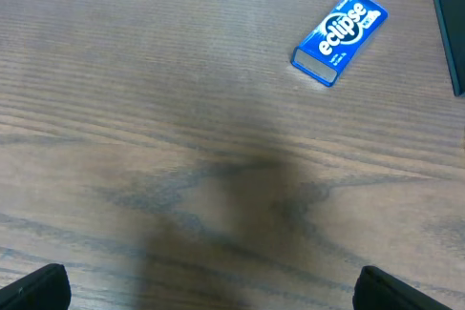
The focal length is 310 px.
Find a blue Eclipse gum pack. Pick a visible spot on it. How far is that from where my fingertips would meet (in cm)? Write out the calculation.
Where the fingertips would meet: pixel (207, 282), depth ≈ 9.5 cm
Blue Eclipse gum pack: pixel (323, 55), depth ≈ 22.6 cm
Forward = object depth - fingertip depth = 22.6 - 9.5 = 13.1 cm
Right of the fingertips ≈ 8.4 cm
Down from the fingertips ≈ -12.0 cm
Distance = √(forward² + right² + down²) = √(13.1² + 8.4² + (-12.0)²) = 19.7 cm
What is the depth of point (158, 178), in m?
0.214
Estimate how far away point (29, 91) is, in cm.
24.0
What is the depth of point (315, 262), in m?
0.193
